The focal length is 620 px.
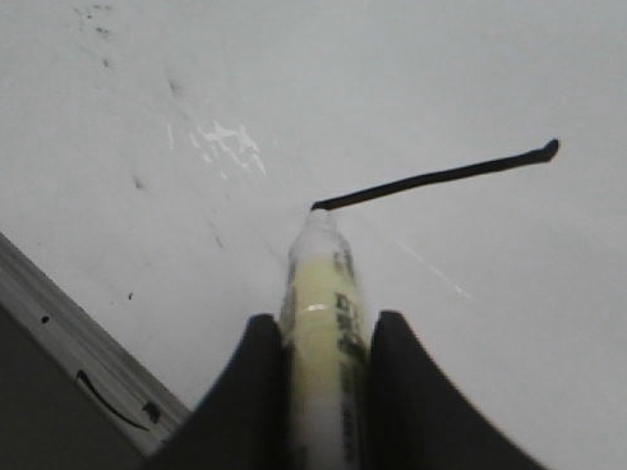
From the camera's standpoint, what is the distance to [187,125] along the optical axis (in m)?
0.197

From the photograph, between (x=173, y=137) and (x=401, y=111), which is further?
(x=173, y=137)

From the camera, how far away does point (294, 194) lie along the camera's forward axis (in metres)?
0.180

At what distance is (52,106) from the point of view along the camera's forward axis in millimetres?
224

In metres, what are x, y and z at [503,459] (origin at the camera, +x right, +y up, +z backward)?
(0.021, -0.025, -0.072)

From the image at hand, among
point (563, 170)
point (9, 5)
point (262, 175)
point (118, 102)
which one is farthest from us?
point (9, 5)

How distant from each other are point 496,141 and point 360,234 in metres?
0.043

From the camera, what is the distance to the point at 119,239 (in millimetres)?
208

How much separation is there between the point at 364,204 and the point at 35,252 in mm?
126

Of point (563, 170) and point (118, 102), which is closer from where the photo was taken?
point (563, 170)

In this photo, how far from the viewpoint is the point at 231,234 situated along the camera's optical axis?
0.619 feet

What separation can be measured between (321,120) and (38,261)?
11.7 cm

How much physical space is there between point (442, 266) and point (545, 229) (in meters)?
0.027

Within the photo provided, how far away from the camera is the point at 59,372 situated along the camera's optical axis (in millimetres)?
210

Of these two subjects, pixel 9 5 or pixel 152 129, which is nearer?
pixel 152 129

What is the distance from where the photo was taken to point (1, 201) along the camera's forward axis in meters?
0.234

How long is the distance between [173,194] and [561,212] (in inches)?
4.55

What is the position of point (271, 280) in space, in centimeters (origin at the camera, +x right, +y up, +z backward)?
(-1.2, -1.3, -18.2)

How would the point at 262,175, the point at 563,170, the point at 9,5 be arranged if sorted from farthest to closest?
the point at 9,5
the point at 262,175
the point at 563,170

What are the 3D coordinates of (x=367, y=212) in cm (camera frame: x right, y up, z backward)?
(1.5, 0.6, -17.0)

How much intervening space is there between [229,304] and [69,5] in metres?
0.124

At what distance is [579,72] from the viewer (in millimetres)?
146

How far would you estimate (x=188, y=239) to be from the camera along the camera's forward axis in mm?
196
